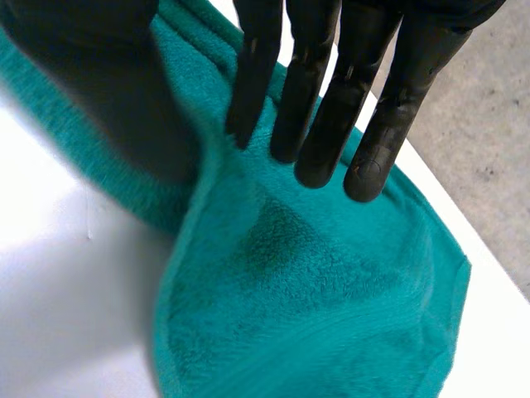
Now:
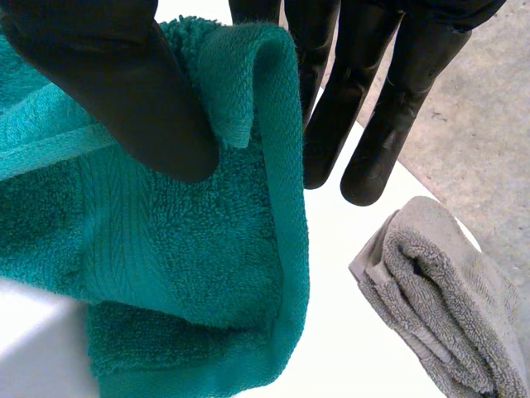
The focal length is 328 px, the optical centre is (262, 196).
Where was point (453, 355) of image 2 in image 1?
out of view
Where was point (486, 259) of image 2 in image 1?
out of view
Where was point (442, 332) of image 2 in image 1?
out of view
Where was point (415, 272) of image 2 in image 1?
out of view
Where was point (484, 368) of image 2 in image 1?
out of view
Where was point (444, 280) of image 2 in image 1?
out of view
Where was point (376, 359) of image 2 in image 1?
out of view
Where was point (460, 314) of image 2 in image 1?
out of view
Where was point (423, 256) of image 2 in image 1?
out of view
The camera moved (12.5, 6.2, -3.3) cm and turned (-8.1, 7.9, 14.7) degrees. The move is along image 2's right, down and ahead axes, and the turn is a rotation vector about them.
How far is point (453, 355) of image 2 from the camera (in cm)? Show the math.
Same point in image 1: out of view, so can't triangulate
Estimated depth ≈ 28.0 cm
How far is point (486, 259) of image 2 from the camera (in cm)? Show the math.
Same point in image 1: out of view, so can't triangulate
Estimated depth ≈ 39.1 cm
